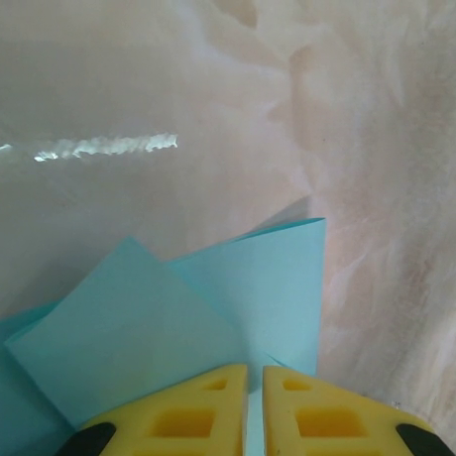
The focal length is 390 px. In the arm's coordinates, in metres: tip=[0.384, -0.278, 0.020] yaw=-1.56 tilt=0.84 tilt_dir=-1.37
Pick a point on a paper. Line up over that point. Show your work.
Paper: at (140, 317)
Going straight down, the gripper lands at: (244, 377)
Offset right in the image ~ -0.026 m
Offset up in the image ~ 0.026 m
Image right, in the arm's axes = (cos(yaw), sin(yaw)) = (cos(-1.56), sin(-1.56)) = (0.011, -1.000)
Image up, in the arm's axes = (-sin(yaw), cos(yaw)) = (1.000, 0.011)
Move = offset right * image right + offset up * image up = -0.026 * (0.011, -1.000) + 0.026 * (1.000, 0.011) = (0.026, 0.026) m
Goal = tip + move = (0.384, -0.278) + (0.026, 0.026) = (0.410, -0.252) m
Length of the move = sqrt(0.026**2 + 0.026**2) = 0.037 m
Lined up before moving (within 0.02 m)? 0.037 >= 0.02, so no
